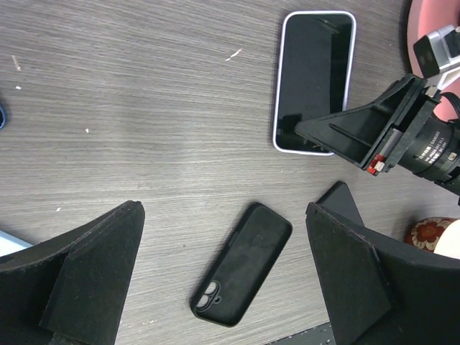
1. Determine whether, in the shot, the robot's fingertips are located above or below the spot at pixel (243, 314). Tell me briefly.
The robot's fingertips appear above the spot at pixel (243, 314) in the shot.
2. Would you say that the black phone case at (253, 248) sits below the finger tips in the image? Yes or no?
Yes.
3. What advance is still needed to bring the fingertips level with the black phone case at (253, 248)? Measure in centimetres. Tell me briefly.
7.0 cm forward.
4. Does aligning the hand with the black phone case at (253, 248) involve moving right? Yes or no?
yes
